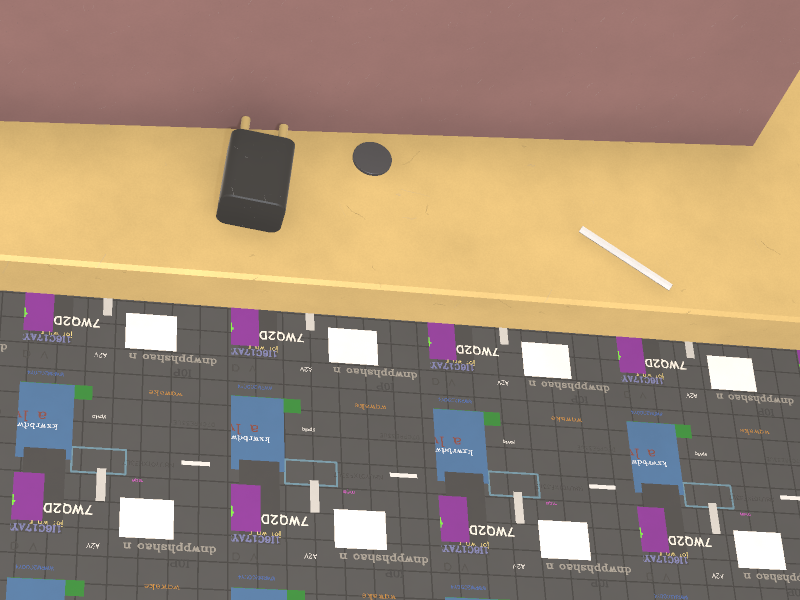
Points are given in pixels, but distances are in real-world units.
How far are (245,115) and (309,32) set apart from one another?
69mm

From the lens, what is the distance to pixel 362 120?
0.980 metres

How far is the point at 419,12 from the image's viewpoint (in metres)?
0.913

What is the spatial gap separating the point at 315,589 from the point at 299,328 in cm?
25.8

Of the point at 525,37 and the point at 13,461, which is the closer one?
the point at 525,37

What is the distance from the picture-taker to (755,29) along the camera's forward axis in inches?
37.60

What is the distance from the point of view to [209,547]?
5.413ft

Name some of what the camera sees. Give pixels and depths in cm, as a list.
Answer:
- plug [256,179]: 92.9 cm

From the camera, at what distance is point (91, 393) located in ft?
5.589

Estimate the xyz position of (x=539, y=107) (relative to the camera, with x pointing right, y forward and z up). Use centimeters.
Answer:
(7.1, 98.9, 9.8)

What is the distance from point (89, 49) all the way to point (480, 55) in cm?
18.8

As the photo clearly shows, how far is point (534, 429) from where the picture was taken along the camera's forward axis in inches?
70.17

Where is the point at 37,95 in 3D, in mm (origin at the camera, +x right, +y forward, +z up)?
(-173, 931, 98)

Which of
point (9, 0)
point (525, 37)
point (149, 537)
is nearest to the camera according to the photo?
point (9, 0)

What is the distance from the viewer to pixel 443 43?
3.067 feet

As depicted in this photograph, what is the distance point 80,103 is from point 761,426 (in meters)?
1.048

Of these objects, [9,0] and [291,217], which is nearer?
[9,0]

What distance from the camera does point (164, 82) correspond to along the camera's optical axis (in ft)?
3.066
